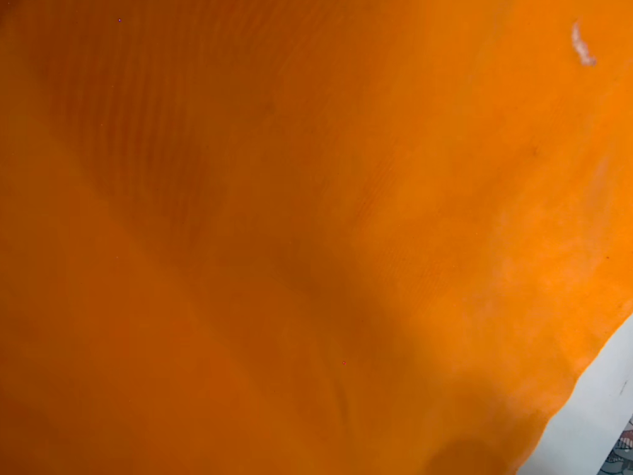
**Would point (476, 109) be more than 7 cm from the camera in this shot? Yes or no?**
yes

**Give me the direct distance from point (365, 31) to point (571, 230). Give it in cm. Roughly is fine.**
13

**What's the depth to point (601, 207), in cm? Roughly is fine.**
17

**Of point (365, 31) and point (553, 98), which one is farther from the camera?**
point (553, 98)

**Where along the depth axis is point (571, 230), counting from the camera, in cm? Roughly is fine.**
16

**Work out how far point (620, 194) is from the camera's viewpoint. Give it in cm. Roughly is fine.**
18

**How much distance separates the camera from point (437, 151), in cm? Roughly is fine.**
11

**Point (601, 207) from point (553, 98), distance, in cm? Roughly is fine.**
7

